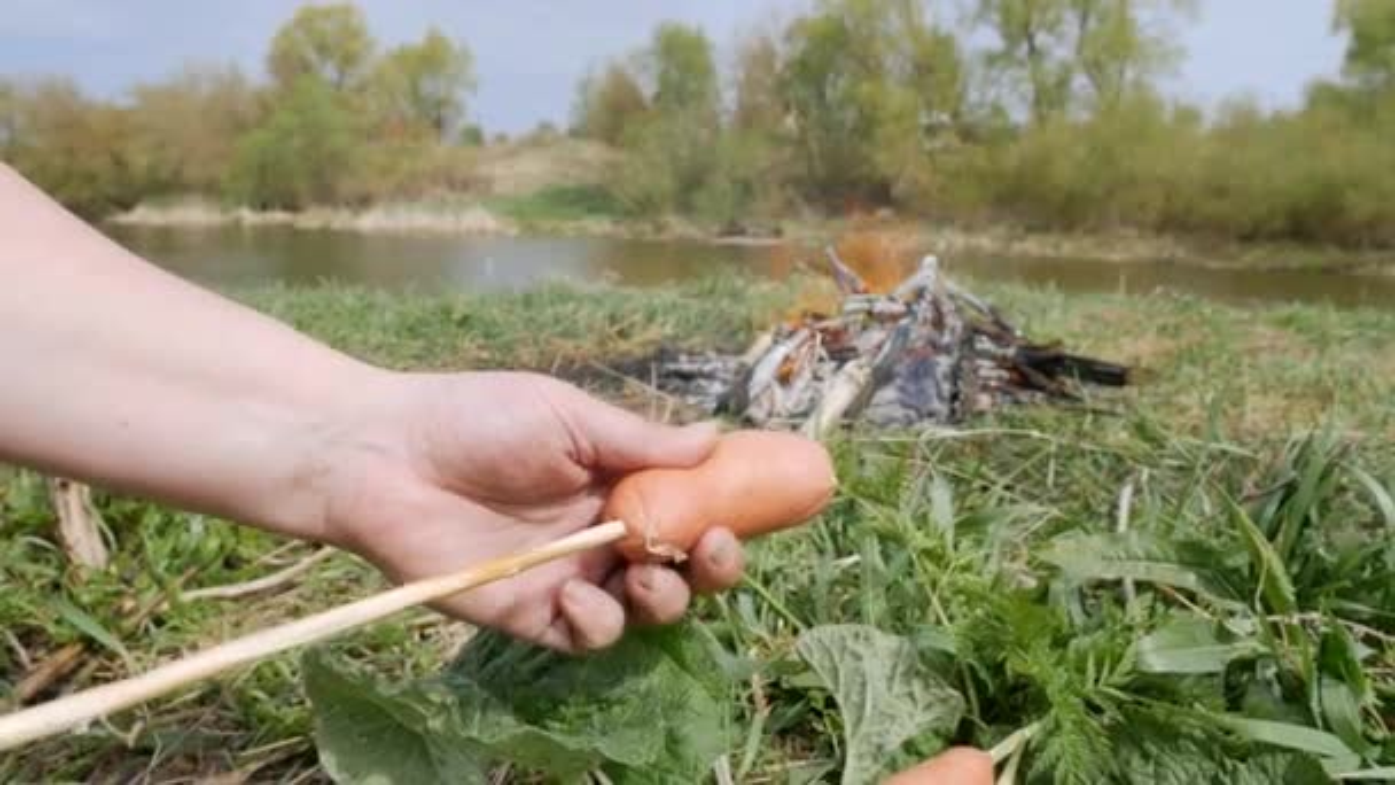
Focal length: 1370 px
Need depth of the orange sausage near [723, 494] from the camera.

Its depth is about 50.3 centimeters.

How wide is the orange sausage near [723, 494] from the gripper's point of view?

About 3.6 centimeters across.

